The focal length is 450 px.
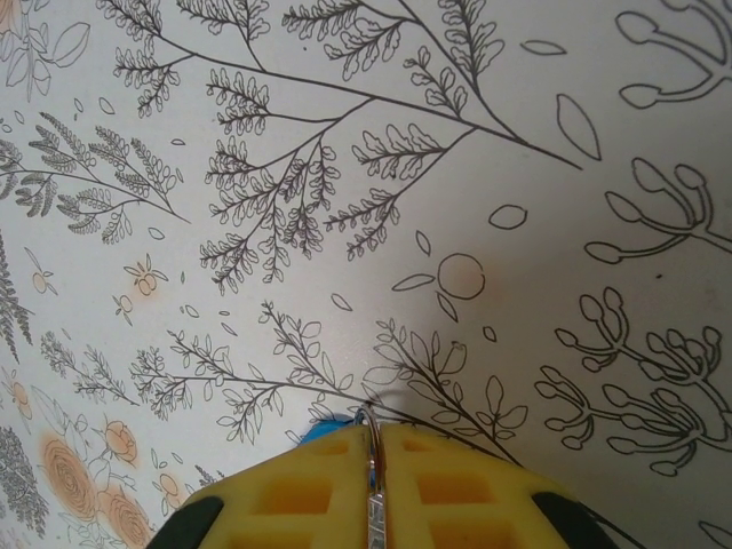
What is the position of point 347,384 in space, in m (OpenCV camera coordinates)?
(-0.005, 0.025, 0.102)

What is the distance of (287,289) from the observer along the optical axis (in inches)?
4.10

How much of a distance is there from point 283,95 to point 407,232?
0.128 ft

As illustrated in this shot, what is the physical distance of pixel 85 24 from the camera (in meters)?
0.117

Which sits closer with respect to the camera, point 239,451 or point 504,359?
point 504,359

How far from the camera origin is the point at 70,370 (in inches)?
6.57

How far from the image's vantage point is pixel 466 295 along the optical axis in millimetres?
83

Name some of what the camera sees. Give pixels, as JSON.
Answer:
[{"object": "key", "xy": [325, 430]}]

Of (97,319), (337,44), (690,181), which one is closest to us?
(690,181)

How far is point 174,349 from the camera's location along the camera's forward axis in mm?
131

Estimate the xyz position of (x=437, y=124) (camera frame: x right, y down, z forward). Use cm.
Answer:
(1.2, -2.6, 7.8)

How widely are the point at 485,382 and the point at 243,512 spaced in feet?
0.157

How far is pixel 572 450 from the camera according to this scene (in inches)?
3.14

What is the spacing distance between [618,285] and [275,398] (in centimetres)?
8.3

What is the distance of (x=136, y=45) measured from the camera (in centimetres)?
11.0

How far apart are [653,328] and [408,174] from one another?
0.157ft

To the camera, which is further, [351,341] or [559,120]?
[351,341]

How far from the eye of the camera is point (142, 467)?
157mm
